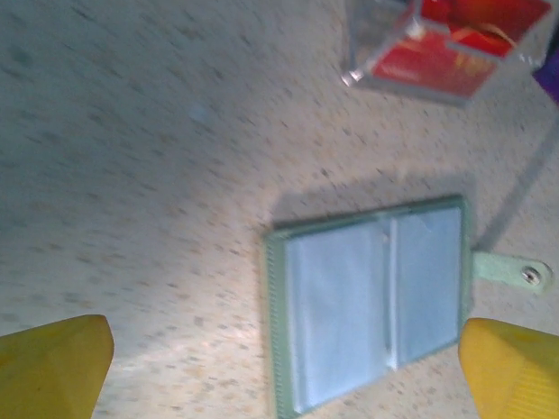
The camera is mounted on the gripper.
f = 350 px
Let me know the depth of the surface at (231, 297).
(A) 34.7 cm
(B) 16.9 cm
B
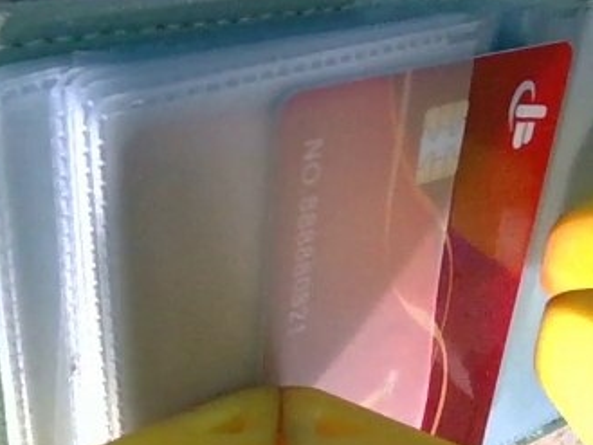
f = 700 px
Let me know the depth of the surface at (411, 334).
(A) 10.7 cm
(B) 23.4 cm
A
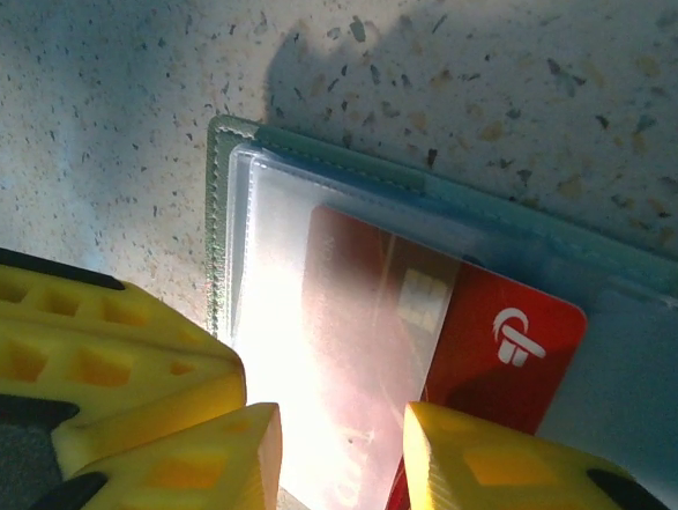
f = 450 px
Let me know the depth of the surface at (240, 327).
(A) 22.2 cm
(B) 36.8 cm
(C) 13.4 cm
C
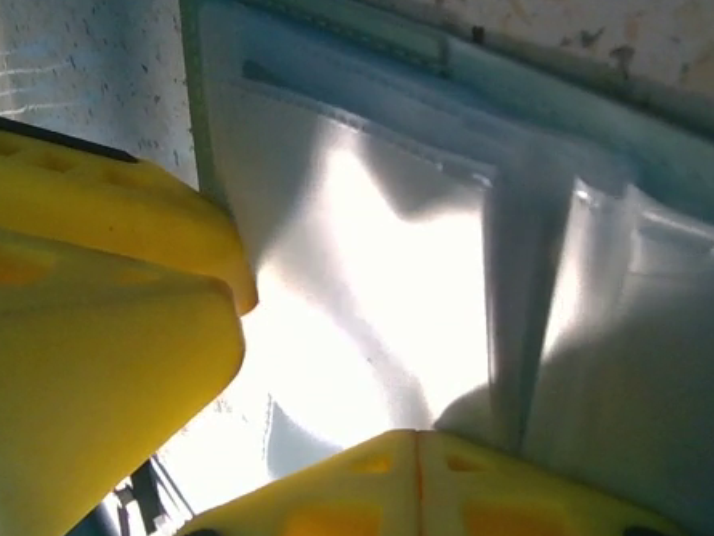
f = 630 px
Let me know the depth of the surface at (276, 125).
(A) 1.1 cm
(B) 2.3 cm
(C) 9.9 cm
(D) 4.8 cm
C
